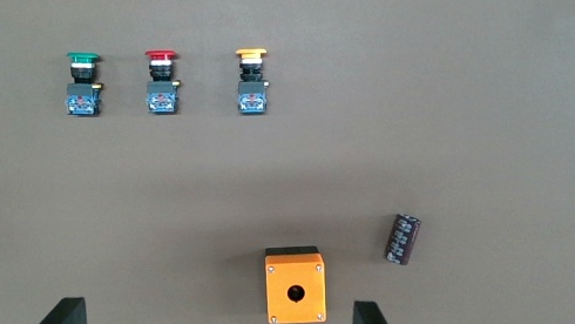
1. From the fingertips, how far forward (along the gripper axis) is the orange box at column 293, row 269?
Roughly 38.3 centimetres ahead of the tips.
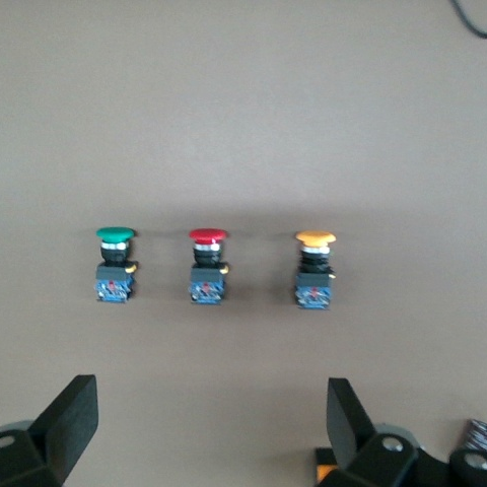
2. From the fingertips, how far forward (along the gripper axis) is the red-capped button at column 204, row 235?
Roughly 25.0 centimetres ahead of the tips.
